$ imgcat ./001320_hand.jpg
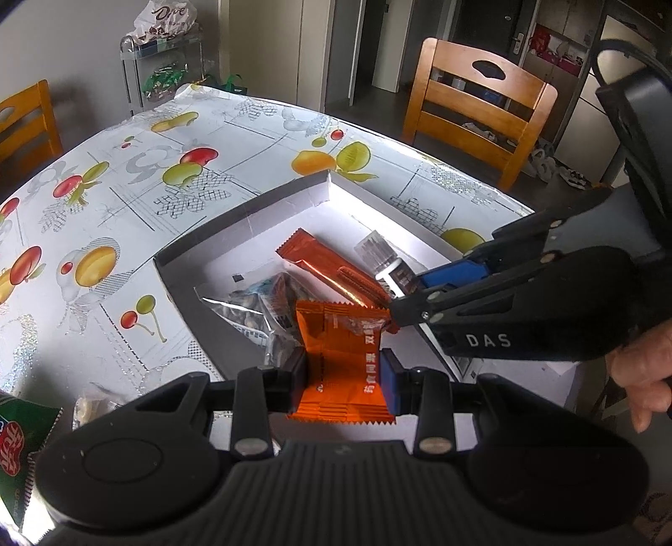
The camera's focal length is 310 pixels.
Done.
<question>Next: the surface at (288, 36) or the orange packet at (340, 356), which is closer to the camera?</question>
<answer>the orange packet at (340, 356)</answer>
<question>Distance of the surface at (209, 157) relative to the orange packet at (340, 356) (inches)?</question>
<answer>13.7 in</answer>
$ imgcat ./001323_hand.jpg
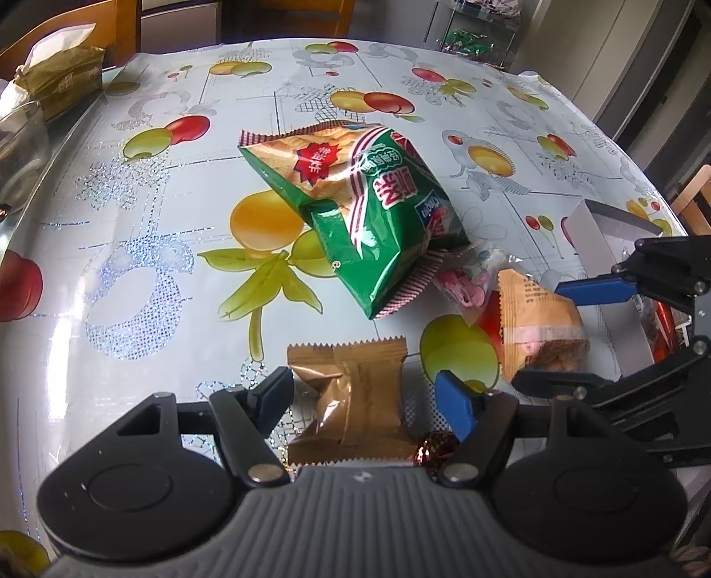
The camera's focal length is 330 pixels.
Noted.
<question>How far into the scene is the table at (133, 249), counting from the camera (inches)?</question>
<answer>7.3 in</answer>
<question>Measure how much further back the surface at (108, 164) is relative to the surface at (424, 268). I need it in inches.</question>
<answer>1.5 in</answer>
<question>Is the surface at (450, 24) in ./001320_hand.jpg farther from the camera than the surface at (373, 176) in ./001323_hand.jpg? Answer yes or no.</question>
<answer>yes</answer>
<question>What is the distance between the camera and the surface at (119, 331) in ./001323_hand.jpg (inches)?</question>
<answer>6.1 in</answer>
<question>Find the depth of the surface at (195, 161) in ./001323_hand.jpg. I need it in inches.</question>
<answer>9.4 in</answer>
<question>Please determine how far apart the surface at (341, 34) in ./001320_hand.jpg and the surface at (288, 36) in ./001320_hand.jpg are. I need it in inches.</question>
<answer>16.0 in</answer>
